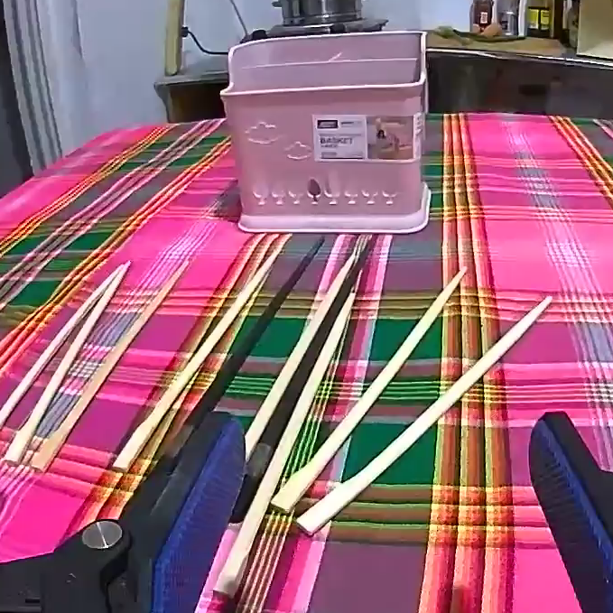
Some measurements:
true width of the pink utensil basket at (x=323, y=116): 14 cm
range the pink utensil basket at (x=323, y=116) to the slanted pale chopstick at (x=348, y=490): 26 cm
the slanted pale chopstick at (x=348, y=490) vs the pink utensil basket at (x=323, y=116) nearer: the slanted pale chopstick
